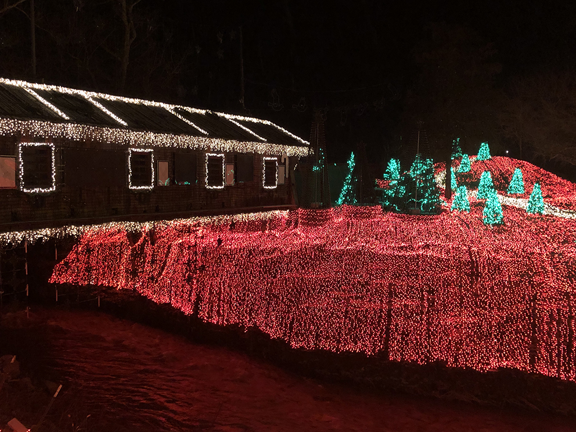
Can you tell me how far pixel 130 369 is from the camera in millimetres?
9734

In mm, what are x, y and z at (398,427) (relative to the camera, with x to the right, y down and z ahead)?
(1670, 3202, 7898)

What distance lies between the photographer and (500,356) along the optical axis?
29.4 ft

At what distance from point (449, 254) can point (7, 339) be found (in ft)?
35.4

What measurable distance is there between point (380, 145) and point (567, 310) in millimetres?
41636

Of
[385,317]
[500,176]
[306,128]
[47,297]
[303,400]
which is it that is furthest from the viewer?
[306,128]

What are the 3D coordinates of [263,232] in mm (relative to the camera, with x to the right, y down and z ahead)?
(-801, 545, 17049)

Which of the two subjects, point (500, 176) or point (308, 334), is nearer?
point (308, 334)

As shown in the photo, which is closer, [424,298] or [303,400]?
[303,400]

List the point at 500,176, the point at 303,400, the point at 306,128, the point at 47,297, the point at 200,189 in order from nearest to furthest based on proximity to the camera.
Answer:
1. the point at 303,400
2. the point at 47,297
3. the point at 200,189
4. the point at 500,176
5. the point at 306,128

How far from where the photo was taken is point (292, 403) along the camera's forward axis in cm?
855

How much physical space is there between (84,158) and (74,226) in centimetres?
193

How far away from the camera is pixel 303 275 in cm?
1203

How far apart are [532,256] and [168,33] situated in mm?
23352

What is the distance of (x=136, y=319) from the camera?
1255 centimetres

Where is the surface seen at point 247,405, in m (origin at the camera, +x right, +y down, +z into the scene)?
(-0.67, 3.10, 8.45)

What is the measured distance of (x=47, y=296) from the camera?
1382cm

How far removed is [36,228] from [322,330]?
776cm

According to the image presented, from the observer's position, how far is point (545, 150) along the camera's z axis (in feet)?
113

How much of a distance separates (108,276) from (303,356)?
6615 millimetres

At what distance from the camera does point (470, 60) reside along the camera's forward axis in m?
33.8

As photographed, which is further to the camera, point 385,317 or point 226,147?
point 226,147

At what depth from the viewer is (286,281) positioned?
11.6 metres
